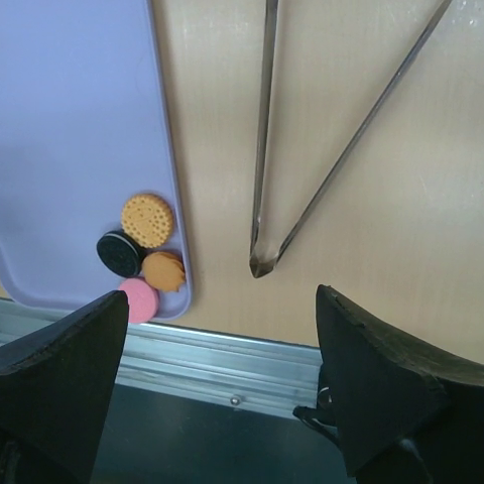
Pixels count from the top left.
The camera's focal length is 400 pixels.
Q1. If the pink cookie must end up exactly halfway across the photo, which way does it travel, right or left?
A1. Right.

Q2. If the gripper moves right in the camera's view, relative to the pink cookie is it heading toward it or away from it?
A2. Away from it.

